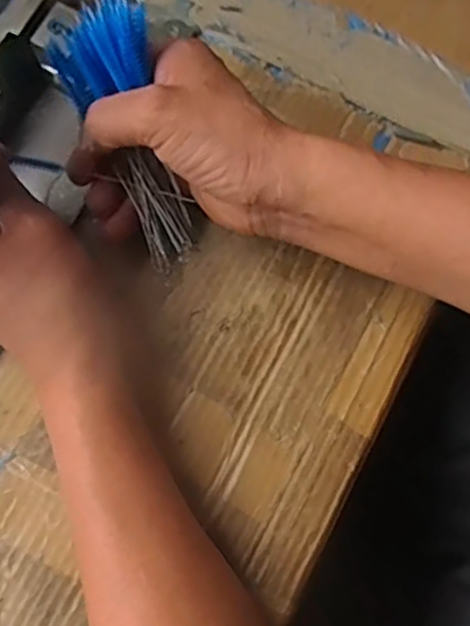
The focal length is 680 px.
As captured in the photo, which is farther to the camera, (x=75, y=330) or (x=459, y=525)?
(x=459, y=525)

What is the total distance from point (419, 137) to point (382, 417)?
18.3 centimetres

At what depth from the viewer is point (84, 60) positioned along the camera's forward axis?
35.4cm

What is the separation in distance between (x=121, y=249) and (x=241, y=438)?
0.13m

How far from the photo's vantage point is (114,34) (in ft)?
1.13

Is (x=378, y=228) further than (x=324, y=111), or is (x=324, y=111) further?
(x=324, y=111)

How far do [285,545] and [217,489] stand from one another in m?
0.05

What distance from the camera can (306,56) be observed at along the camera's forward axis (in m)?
0.46

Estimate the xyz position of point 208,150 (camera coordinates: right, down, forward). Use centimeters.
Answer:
(-1.3, -7.6, 33.0)

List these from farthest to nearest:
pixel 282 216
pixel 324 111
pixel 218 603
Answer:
1. pixel 324 111
2. pixel 282 216
3. pixel 218 603

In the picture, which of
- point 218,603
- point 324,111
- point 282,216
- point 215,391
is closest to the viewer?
point 218,603

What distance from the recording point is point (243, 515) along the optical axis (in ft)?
1.21

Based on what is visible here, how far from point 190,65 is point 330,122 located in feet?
0.43

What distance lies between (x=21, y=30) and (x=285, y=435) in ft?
0.92

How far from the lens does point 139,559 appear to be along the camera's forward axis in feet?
0.99

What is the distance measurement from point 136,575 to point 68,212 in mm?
223

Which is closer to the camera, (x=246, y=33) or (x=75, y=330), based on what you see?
(x=75, y=330)

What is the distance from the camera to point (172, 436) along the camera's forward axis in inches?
14.87

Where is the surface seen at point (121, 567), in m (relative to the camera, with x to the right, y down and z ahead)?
(-0.052, 0.117, 0.303)

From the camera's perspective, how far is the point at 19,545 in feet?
1.18

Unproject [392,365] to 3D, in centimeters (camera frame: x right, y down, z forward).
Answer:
(9.3, 3.1, 40.2)

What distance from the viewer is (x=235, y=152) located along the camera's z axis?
12.98 inches

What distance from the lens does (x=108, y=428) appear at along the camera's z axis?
32.6cm
